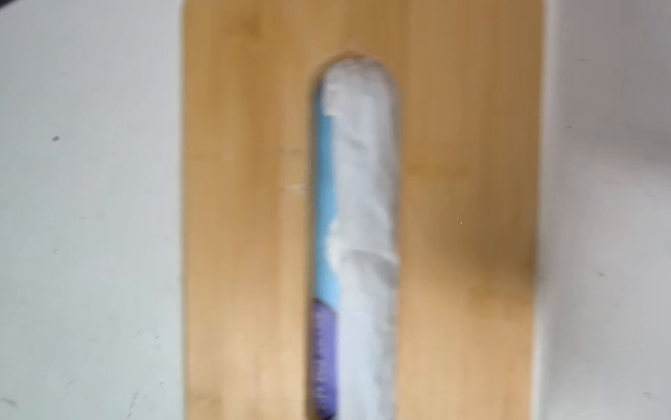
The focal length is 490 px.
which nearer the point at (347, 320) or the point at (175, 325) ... point at (347, 320)
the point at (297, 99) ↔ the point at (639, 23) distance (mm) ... 138
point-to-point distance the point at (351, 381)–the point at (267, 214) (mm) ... 56
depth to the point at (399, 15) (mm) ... 143
